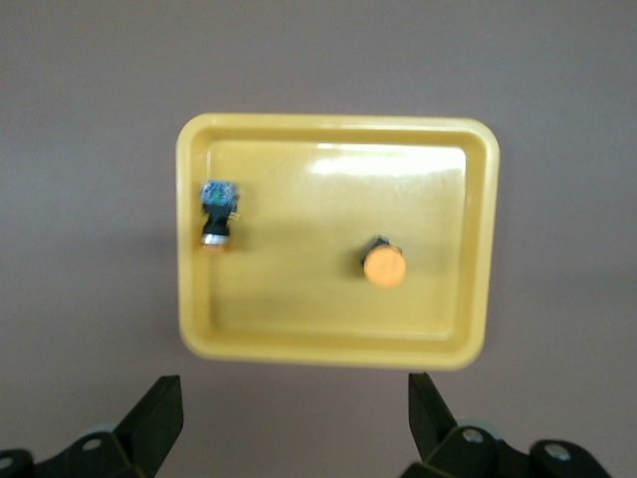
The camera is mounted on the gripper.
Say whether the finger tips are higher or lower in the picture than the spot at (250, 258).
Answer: Lower.
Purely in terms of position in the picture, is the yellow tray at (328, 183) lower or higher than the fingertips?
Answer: Higher.
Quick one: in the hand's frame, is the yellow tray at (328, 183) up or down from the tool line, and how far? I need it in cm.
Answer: Up 9.1 cm.
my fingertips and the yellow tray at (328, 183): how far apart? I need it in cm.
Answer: 28.9 cm.
